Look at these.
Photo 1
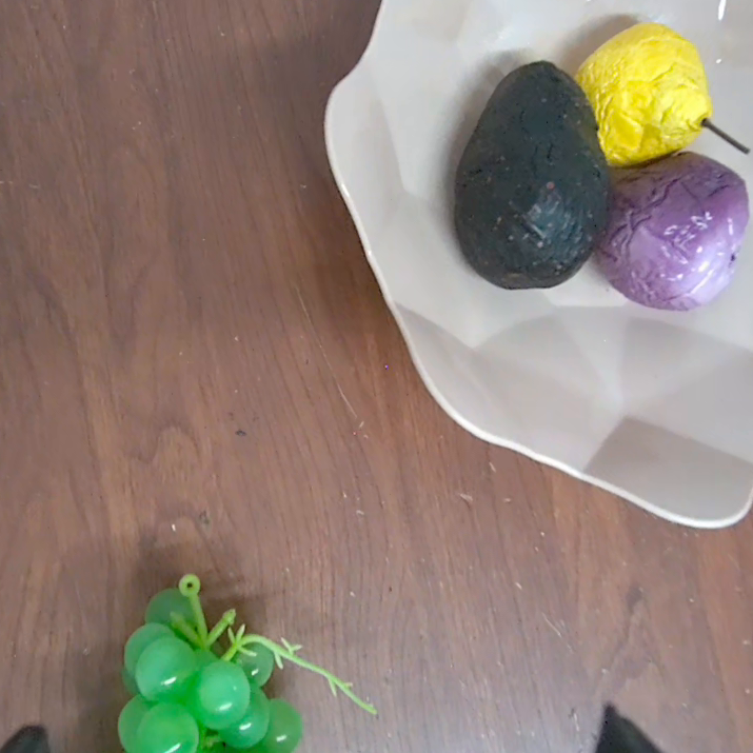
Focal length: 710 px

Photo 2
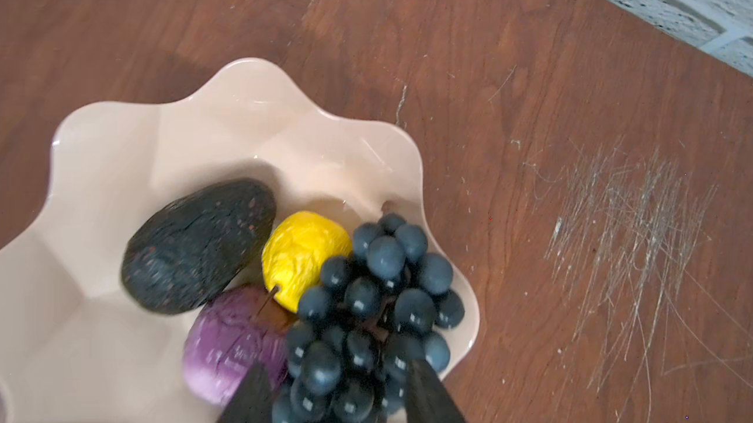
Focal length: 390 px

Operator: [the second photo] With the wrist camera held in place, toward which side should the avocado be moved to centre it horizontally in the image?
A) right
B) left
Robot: A)
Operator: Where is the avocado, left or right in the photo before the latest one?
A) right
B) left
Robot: A)
